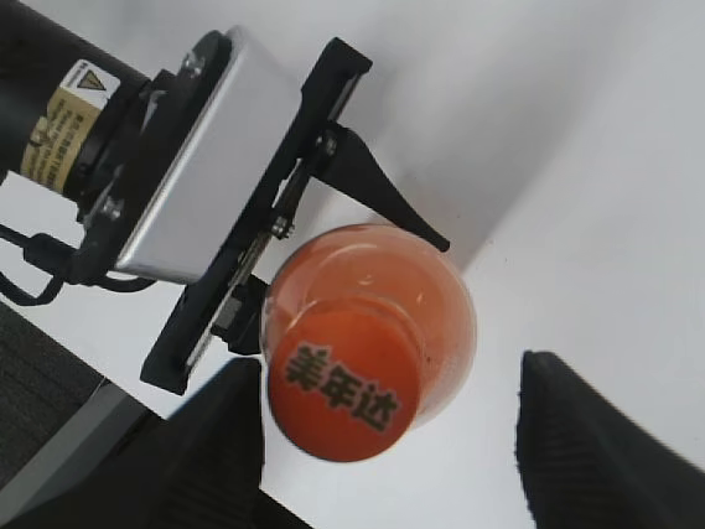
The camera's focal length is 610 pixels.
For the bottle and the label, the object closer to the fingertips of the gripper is the bottle.
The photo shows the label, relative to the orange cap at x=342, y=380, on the left.
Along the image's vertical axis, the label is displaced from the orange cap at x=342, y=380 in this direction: up.
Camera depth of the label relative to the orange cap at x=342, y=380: farther.
